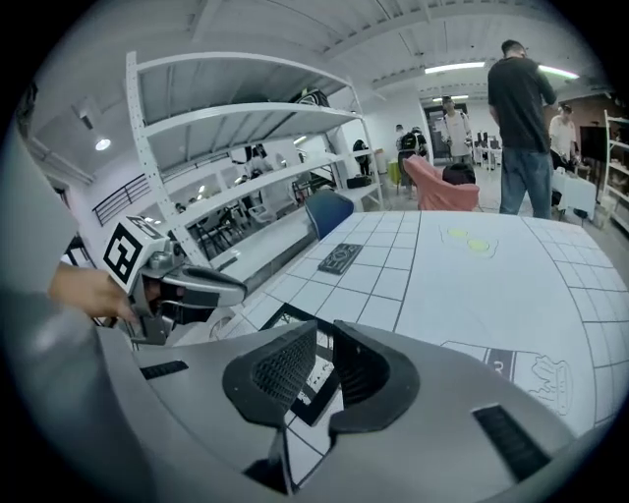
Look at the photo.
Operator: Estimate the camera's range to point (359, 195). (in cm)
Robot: Roughly 146.6 cm
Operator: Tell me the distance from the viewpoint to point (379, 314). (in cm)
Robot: Roughly 20.0 cm
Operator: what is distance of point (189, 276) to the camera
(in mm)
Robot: Roughly 148 mm
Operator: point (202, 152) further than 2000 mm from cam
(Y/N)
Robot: N
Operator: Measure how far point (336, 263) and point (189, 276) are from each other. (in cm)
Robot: Roughly 26.7 cm
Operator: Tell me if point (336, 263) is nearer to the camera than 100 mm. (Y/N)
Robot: N
